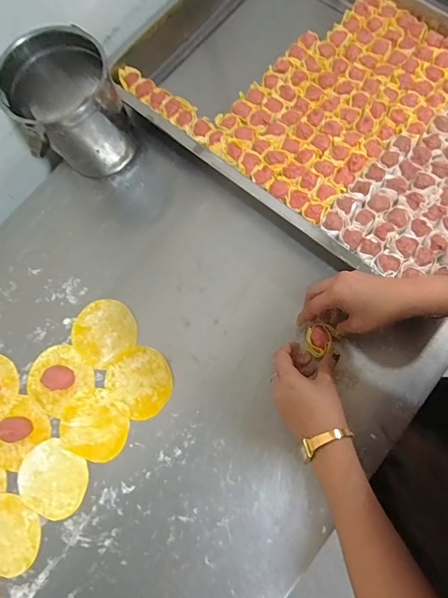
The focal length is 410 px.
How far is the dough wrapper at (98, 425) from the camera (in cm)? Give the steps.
Opposite edges: (94, 388), (94, 462)
Physical span ≈ 9.2 cm
Apparent span = 462 - 388 = 74 px
Distance = focal length × physical span / apparent span = 410 × 9.2 / 74 = 51.0 cm
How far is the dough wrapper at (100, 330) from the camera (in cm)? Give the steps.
Opposite edges: (77, 352), (129, 309)
Physical span ≈ 8.9 cm
Apparent span = √((129 - 77)² + (352 - 309)²) = 67 px
Distance = focal length × physical span / apparent span = 410 × 8.9 / 67 = 54.5 cm
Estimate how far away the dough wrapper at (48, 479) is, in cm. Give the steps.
Opposite edges: (24, 458), (81, 503)
Physical span ≈ 8.9 cm
Apparent span = √((81 - 24)² + (503 - 458)²) = 73 px
Distance = focal length × physical span / apparent span = 410 × 8.9 / 73 = 50.0 cm
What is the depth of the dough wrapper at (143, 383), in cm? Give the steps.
Opposite edges: (113, 363), (158, 413)
Physical span ≈ 8.6 cm
Apparent span = √((158 - 113)² + (413 - 363)²) = 67 px
Distance = focal length × physical span / apparent span = 410 × 8.6 / 67 = 52.6 cm
